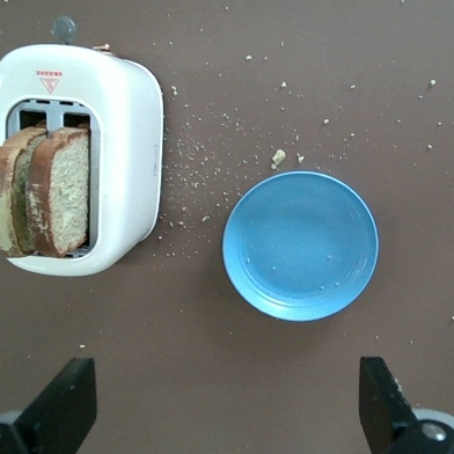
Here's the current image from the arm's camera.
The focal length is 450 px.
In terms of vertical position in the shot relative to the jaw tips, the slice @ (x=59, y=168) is further up.
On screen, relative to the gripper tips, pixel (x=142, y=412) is lower.
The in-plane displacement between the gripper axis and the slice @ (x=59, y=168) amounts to 15.1 cm to the left and 6.8 cm up.
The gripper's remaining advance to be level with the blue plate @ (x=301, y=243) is 42.2 cm.
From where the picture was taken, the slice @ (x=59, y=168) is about 36.4 cm away.
